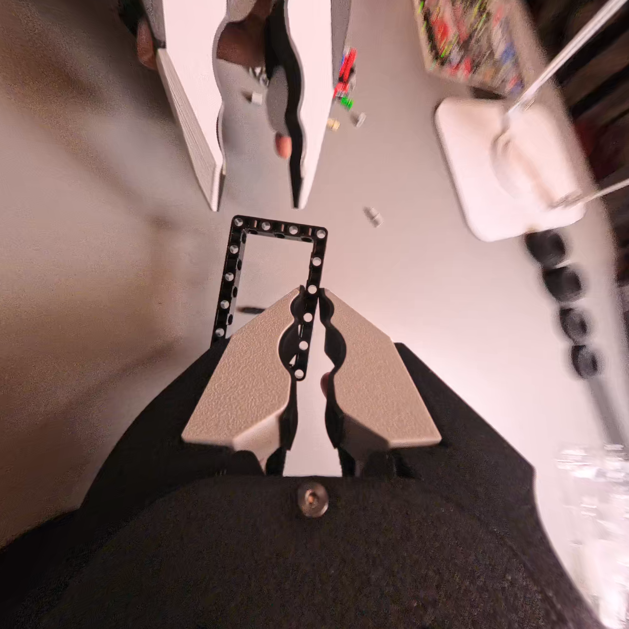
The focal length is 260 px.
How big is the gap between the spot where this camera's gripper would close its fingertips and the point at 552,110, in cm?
51.7

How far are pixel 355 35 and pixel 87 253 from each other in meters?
0.33

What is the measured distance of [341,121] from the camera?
0.25 metres

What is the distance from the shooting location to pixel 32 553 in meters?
0.13

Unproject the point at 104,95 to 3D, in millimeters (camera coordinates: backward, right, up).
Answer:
(-181, -144, 150)

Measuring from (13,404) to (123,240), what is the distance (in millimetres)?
107

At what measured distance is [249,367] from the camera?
83mm

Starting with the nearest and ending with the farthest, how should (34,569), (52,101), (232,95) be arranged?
(34,569), (52,101), (232,95)

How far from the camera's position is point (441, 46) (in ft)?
1.05

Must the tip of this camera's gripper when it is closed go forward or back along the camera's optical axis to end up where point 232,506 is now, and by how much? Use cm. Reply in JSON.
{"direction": "back", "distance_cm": 10.4}

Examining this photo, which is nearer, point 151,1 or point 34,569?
point 151,1

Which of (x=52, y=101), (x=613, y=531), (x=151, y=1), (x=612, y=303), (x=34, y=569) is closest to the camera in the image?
(x=151, y=1)

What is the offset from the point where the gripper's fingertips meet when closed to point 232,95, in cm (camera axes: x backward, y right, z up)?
(-6.2, -6.7, 16.4)

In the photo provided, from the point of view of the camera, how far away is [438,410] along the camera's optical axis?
0.07m

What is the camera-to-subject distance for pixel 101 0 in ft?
0.62

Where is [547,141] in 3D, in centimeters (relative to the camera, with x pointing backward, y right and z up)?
(-36.1, 31.9, 23.7)

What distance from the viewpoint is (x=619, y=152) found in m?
1.43

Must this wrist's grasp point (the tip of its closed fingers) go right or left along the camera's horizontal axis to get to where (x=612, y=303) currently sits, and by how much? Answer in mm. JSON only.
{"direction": "right", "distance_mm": 421}

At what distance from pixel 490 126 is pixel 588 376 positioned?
32.0cm

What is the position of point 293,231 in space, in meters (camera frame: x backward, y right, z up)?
(-0.156, -0.013, 0.049)

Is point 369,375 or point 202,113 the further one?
point 202,113

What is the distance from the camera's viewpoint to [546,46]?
5.787 ft

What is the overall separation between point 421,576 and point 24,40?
324 mm

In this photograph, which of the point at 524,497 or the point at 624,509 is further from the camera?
the point at 624,509

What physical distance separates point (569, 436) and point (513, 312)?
154 mm

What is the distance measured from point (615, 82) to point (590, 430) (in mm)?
1855

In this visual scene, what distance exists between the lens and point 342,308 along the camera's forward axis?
113mm
